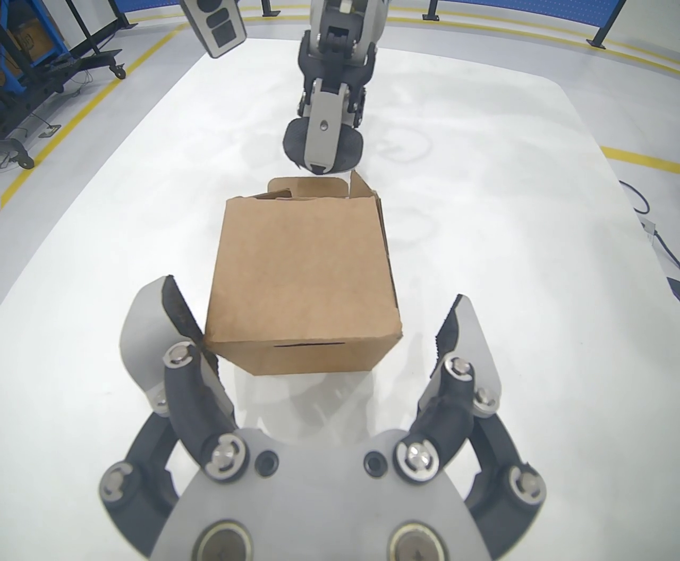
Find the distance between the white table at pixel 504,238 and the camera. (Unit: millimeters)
The depth is 228 mm.

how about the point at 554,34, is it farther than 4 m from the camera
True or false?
False

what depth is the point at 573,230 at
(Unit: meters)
That's 0.234 m.

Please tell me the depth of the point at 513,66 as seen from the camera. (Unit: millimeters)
That's 1613 mm.

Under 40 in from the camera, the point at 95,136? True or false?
False

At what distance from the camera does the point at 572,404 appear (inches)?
Roughly 6.3 in.

